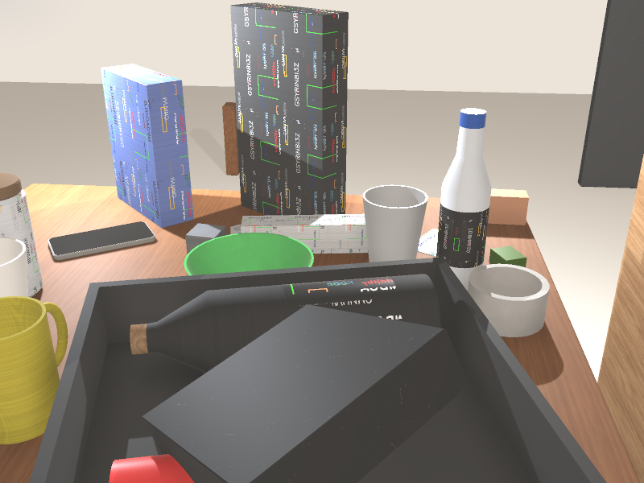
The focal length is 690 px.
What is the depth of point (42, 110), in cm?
470.2
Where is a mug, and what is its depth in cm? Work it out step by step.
Pixel: (28, 366)
Edges: (33, 299), (33, 438)
Apparent size = 438 - 299 = 139 px
True size ~ 12.8 cm
Depth = focal length * true size / apparent size = 690 * 12.8 / 139 = 63.5 cm
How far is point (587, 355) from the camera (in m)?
2.037
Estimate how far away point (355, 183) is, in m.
3.378
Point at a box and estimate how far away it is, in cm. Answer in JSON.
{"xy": [310, 400], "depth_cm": 44.4}
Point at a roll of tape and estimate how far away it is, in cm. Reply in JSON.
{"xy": [506, 309], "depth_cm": 77.6}
